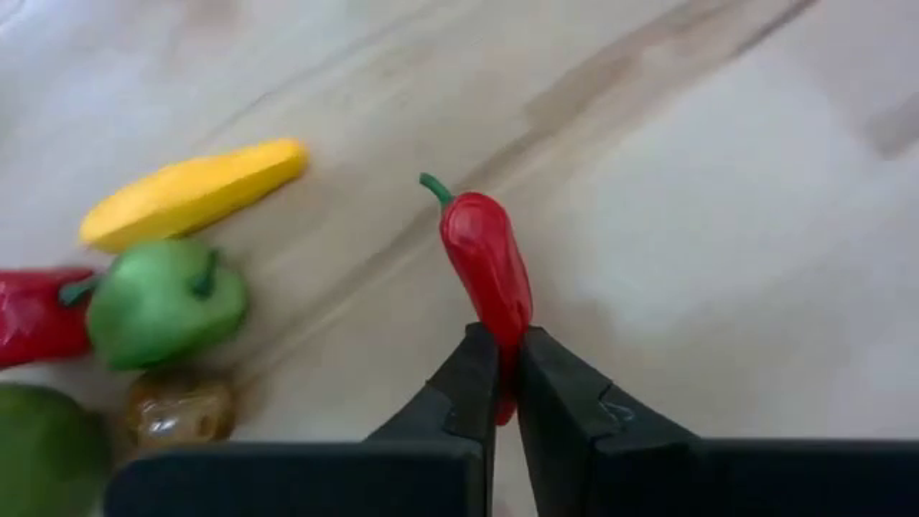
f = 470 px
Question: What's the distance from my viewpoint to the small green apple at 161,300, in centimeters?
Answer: Maybe 10.8 cm.

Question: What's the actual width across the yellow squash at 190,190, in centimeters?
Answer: I'd put it at 1.8 cm.

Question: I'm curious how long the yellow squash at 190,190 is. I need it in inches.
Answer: It comes to about 2.5 in.

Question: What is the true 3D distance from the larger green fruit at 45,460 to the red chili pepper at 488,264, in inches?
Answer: Best guess: 4.4 in.

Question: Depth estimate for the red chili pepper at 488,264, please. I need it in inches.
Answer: Looks like 4.0 in.

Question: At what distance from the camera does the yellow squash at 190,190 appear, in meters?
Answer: The yellow squash at 190,190 sits about 0.118 m away.

